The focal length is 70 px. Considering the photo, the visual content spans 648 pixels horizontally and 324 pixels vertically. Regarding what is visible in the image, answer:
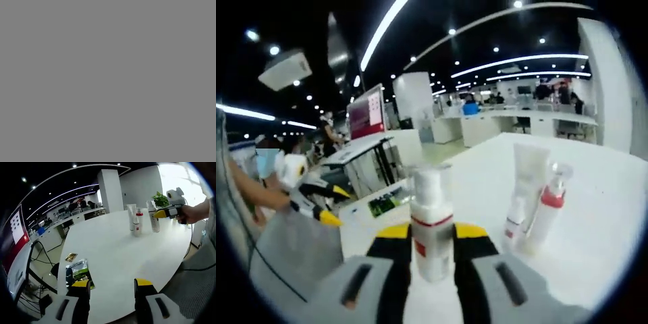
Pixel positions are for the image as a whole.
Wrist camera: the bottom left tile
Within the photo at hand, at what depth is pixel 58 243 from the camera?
6.861 ft

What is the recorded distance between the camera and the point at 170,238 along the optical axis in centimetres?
32.9

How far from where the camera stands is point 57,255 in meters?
1.64

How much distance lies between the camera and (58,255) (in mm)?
1637

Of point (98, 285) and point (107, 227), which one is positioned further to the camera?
point (107, 227)

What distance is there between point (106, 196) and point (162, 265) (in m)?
2.89

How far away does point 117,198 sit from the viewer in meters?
2.41

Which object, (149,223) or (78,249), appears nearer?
(78,249)

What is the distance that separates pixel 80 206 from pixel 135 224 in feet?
13.20

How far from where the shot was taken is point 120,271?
0.783 ft

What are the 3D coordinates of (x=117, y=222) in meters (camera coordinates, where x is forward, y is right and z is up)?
(0.643, 0.063, 0.234)

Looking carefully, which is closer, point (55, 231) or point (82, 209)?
point (55, 231)

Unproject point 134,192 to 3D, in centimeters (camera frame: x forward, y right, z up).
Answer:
(238.2, 102.5, 244.2)

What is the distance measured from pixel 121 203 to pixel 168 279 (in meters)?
3.13

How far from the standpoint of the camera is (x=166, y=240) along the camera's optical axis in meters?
0.32

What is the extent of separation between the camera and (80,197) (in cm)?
427.9

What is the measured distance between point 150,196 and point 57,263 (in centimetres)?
339.7
